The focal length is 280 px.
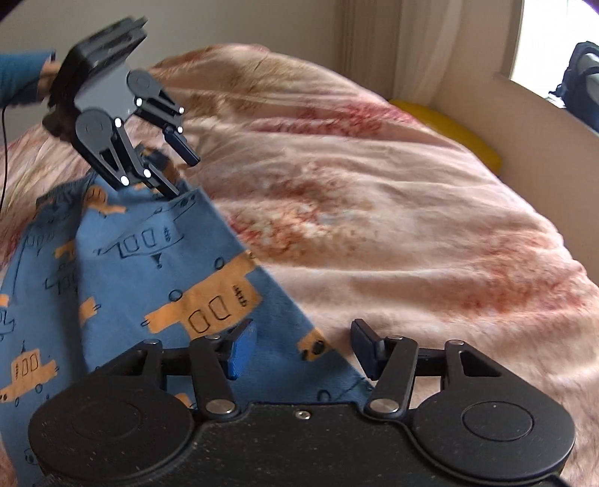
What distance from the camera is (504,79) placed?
34.42 inches

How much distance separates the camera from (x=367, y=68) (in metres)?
1.602

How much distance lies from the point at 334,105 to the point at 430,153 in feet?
0.460

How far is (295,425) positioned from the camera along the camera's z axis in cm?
5.0

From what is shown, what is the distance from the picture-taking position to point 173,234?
0.688 feet

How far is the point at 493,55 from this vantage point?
855 mm

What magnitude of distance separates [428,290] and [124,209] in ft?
0.912

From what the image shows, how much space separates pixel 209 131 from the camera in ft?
1.108

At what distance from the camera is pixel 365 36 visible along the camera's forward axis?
1.455m

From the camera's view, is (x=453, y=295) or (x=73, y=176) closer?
(x=453, y=295)

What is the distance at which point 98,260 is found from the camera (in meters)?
0.180

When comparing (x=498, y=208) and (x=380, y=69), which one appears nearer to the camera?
(x=498, y=208)

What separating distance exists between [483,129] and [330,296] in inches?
57.91

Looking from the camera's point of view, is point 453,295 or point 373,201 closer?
point 453,295

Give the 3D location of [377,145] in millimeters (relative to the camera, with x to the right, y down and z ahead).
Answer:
(76, -114, 266)

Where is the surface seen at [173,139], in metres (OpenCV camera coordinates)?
(-0.147, -0.132, 0.273)

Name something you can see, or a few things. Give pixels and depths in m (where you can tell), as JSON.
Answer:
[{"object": "pink floral bedspread", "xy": [374, 209], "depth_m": 0.212}, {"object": "dark backpack", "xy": [580, 82]}]

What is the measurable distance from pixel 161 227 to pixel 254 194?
86 millimetres
